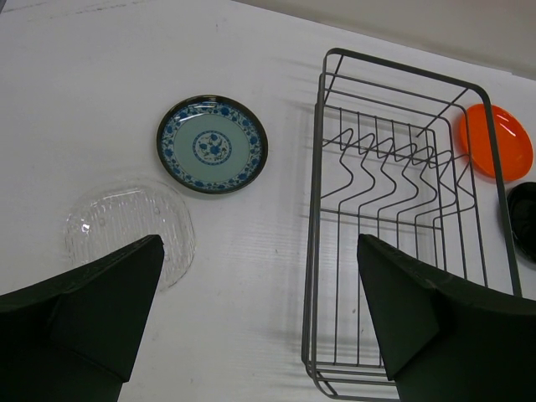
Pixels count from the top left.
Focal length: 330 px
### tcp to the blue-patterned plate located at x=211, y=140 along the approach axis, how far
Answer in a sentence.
The fingertips would come level with the blue-patterned plate after a forward move of 28.0 cm.

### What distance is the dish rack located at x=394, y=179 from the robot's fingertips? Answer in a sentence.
From the fingertips, the distance to the dish rack comes to 41.8 cm.

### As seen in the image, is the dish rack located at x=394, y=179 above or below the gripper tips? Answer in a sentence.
The dish rack located at x=394, y=179 appears above the gripper tips in the image.

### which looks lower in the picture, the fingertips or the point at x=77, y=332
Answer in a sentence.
In the picture, the point at x=77, y=332 appears lower than the fingertips.

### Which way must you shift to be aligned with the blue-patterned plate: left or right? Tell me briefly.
Measured against the claw, the blue-patterned plate lies left.

